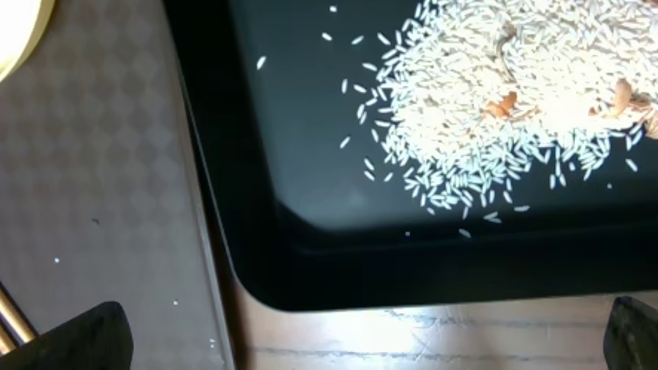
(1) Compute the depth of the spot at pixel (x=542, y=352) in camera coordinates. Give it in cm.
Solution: 24.5
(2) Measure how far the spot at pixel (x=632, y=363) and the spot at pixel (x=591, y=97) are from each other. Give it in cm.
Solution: 13.9
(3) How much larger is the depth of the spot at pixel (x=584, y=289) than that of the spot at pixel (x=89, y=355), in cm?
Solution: 9.6
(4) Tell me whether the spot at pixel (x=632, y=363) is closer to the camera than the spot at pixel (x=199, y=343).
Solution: yes
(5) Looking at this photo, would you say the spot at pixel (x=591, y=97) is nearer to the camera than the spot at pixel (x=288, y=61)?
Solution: yes
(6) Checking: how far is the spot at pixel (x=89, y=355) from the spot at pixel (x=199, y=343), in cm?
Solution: 21.3
